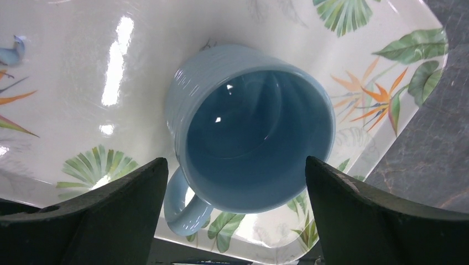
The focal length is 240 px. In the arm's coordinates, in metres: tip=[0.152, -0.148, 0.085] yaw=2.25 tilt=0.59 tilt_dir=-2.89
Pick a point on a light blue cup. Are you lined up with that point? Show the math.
Light blue cup: pixel (251, 130)
Spot straight below the gripper: (216, 132)
Gap right in the picture: about 0.031 m
Gap up in the picture: about 0.000 m
Picture right, in the arm's axes = (cos(yaw), sin(yaw)) = (cos(2.25), sin(2.25)) = (-0.628, 0.778)
Picture up, in the arm's axes = (-sin(yaw), cos(yaw)) = (-0.778, -0.628)
Move = gap right * picture right + gap up * picture up = 0.031 * (-0.628, 0.778) + 0.000 * (-0.778, -0.628) = (-0.019, 0.024) m
New position = tip + move = (0.152, -0.148) + (-0.019, 0.024) = (0.133, -0.124) m
Distance to move = sqrt((-0.019)^2 + 0.024^2) = 0.031 m
Lined up (within 0.02 m)? 0.031 >= 0.02, so no
